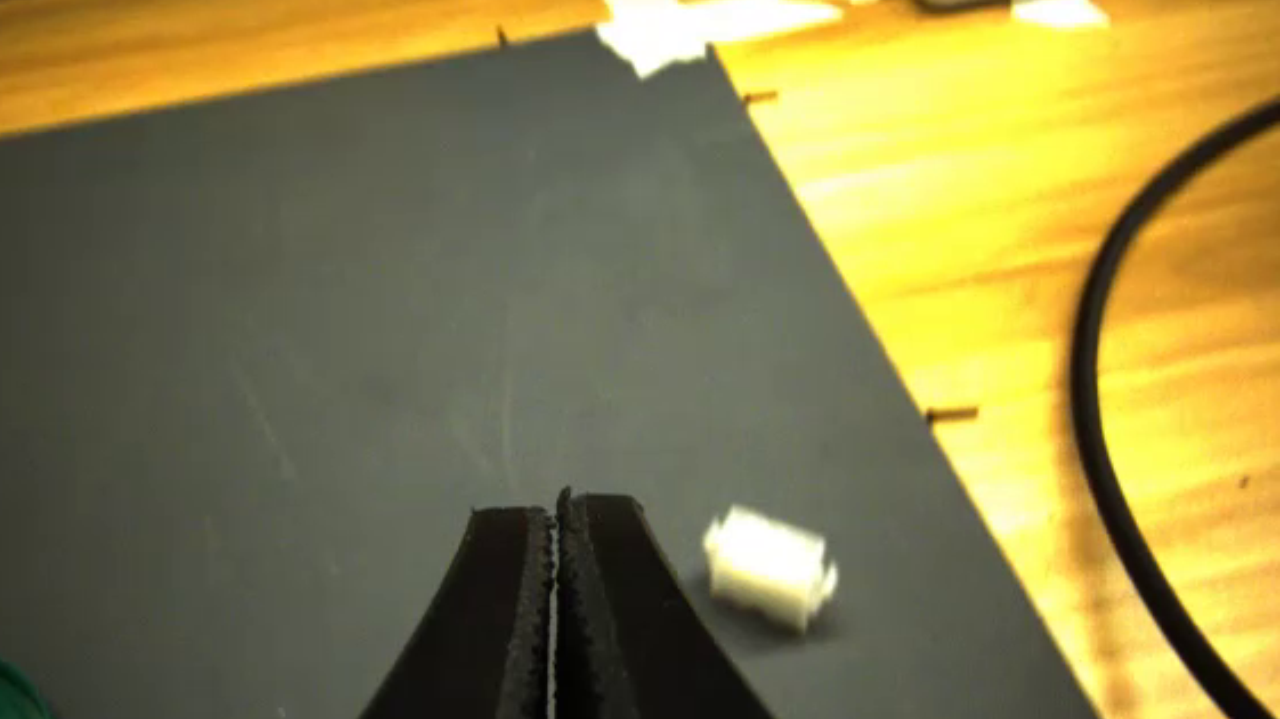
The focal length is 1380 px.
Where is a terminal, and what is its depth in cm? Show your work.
Location: (770, 562)
Edge pixels: (700, 541), (834, 593)
Span in the image = √((834 − 700)² + (593 − 541)²) = 144 px
True span ≈ 2.9 cm
Depth = focal length × true span ÷ span in the image = 1380 × 2.9 ÷ 144 = 27.8 cm
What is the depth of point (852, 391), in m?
0.316
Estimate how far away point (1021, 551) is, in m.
0.285
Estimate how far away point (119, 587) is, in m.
0.304
